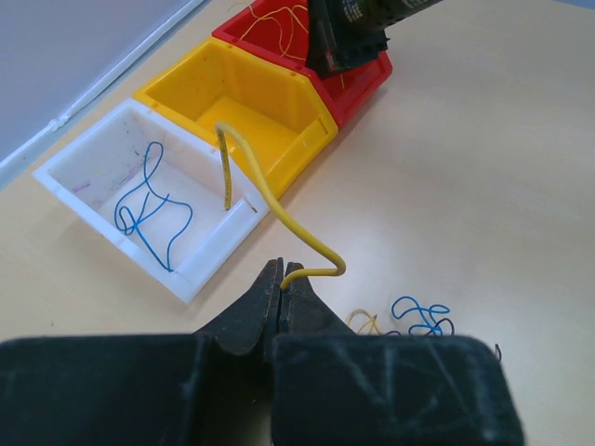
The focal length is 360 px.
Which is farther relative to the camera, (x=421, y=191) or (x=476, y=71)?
(x=476, y=71)

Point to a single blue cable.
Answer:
[139,212]

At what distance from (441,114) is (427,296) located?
0.23 metres

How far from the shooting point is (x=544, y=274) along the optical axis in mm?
335

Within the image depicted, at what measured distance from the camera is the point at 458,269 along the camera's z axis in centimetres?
34.1

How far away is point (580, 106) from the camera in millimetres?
434

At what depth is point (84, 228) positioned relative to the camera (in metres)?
0.38

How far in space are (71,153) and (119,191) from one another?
0.236 ft

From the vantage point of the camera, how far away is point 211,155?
32.1cm

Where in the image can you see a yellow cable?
(276,206)

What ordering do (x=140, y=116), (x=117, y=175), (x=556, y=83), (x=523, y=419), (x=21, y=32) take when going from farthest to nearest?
(x=556, y=83)
(x=21, y=32)
(x=117, y=175)
(x=140, y=116)
(x=523, y=419)

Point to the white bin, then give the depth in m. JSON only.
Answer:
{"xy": [102, 181], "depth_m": 0.371}

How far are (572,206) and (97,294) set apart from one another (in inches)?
18.92

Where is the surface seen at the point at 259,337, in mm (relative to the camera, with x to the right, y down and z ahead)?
(-8, 22, 73)

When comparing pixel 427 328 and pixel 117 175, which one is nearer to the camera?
pixel 427 328

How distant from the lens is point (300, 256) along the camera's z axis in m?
0.35

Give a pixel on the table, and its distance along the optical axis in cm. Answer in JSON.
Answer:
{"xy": [483, 186], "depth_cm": 38.4}

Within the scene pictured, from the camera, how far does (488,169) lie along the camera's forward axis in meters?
0.40

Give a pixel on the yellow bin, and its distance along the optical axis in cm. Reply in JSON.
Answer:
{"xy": [246, 93], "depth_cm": 43.1}

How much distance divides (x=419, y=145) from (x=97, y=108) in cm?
40.9

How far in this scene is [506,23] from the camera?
0.52m

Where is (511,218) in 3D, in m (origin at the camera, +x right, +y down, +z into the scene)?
(0.214, -0.009, 0.364)
